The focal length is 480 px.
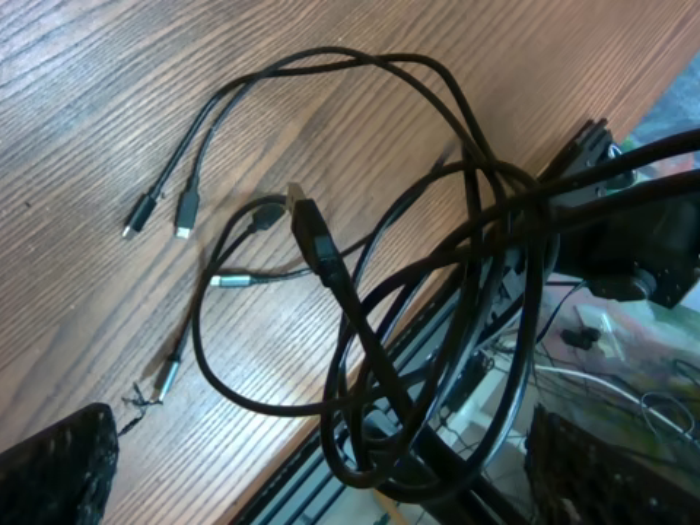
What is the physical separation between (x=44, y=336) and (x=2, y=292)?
35mm

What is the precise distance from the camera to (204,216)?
317mm

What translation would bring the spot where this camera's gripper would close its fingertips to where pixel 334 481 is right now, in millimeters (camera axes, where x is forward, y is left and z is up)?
(299, 8, -149)

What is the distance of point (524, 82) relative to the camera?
0.457 meters

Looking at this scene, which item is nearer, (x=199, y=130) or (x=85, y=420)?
(x=85, y=420)

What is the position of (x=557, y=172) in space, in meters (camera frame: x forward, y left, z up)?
(0.483, -0.207, 0.090)

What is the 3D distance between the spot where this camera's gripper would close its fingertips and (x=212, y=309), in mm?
254

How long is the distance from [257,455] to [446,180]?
0.283m

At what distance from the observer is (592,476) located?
2.93 inches

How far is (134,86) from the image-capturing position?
280mm

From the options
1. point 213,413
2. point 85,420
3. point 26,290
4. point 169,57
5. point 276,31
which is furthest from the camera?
point 213,413

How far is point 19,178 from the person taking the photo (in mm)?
257

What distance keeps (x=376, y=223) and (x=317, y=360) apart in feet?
0.402

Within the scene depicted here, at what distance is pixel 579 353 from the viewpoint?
1706 millimetres

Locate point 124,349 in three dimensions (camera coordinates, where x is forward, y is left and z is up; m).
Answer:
(0.304, 0.148, -0.057)

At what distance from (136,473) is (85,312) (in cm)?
12.2

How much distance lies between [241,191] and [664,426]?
130.9 centimetres

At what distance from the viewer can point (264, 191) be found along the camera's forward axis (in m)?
0.337

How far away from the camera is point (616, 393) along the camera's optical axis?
51.51 inches

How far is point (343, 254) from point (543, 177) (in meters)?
0.243

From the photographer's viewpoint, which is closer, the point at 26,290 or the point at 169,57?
the point at 26,290

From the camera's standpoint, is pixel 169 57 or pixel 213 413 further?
pixel 213 413

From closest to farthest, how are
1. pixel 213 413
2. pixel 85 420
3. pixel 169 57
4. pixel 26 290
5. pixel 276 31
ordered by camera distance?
pixel 85 420
pixel 26 290
pixel 169 57
pixel 276 31
pixel 213 413

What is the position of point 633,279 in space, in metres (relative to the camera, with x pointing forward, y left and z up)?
(0.345, -0.201, -0.012)

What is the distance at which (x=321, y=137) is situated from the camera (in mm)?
354

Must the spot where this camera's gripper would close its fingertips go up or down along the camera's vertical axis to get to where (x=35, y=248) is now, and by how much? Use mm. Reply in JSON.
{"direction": "up", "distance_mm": 42}

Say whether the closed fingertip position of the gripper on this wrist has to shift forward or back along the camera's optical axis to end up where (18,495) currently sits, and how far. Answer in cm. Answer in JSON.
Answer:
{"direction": "back", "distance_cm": 3.1}
